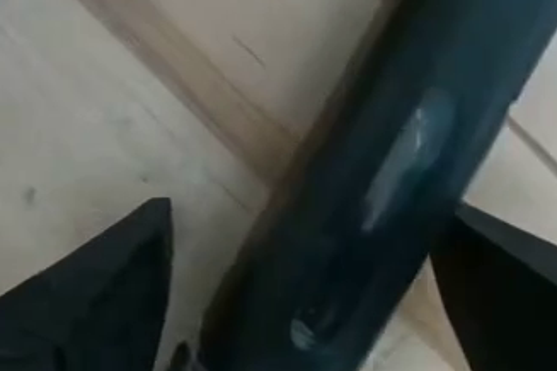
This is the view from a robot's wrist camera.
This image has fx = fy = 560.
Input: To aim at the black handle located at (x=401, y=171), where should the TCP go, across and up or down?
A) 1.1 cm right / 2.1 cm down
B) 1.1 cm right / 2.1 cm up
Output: B)
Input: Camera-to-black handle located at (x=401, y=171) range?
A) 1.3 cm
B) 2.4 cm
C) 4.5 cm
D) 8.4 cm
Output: D)
